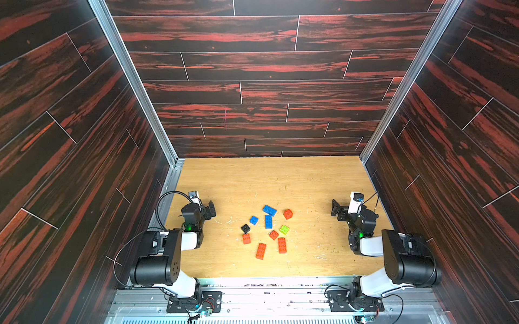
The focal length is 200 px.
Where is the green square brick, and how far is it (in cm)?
(284, 229), 92.6 cm
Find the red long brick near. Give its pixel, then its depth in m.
(259, 254), 0.853 m
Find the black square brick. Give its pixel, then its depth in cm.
(245, 228), 92.4 cm
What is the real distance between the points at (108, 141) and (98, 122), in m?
0.071
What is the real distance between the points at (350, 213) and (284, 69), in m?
0.663
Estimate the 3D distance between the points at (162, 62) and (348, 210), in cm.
98.2
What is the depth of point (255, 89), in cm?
89.2
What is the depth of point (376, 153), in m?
1.157
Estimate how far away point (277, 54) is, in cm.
78.4
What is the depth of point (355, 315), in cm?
72.1
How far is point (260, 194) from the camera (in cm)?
107.0
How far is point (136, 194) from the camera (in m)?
0.899
